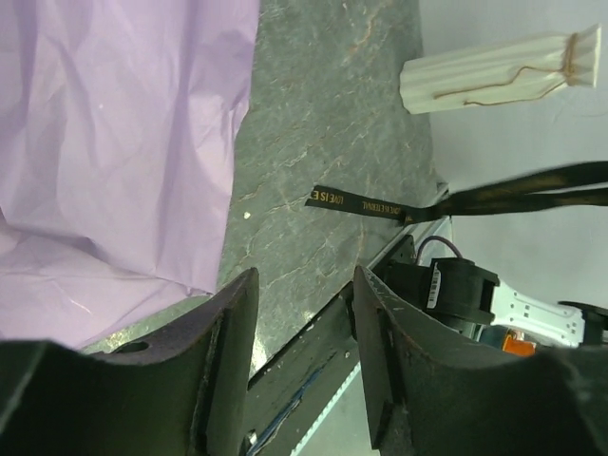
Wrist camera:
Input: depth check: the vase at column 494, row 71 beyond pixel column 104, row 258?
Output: Yep
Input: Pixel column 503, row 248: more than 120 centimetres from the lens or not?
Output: Nope
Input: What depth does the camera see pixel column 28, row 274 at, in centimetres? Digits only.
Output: 19.9
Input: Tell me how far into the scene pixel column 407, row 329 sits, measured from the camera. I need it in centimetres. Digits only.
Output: 8.5
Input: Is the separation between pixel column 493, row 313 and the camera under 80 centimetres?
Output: Yep
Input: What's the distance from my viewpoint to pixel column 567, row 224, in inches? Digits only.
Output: 26.2
